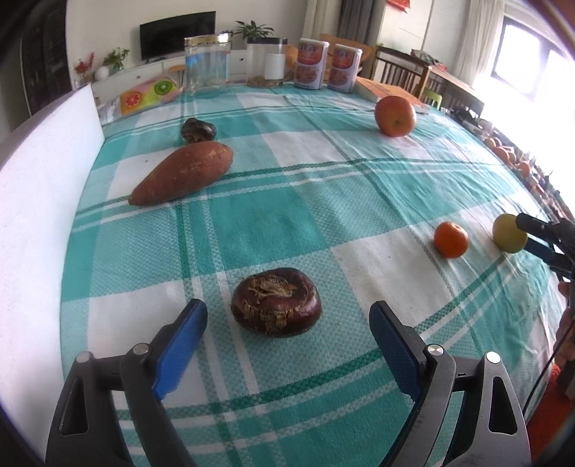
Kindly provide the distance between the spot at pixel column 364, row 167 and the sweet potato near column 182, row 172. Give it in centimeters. 17.8 centimeters
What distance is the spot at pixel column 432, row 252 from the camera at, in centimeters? 16.3 centimeters
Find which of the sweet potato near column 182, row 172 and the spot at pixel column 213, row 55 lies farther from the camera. The spot at pixel column 213, row 55
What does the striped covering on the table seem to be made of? It seems to be made of woven fabric.
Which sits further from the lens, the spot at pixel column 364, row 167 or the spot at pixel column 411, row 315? The spot at pixel column 364, row 167
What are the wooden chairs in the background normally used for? They are normally used for sitting on.
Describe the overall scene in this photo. A table with a teal and white striped covering has several fruit- or vegetable-like items spread across it, with jars and cans toward the far end. Black gripper fingers reach in from the bottom, and another gripper is at the right edge by a yellowish-green round item. Behind the table are wooden chairs, a dark screen and bright windows with curtains.
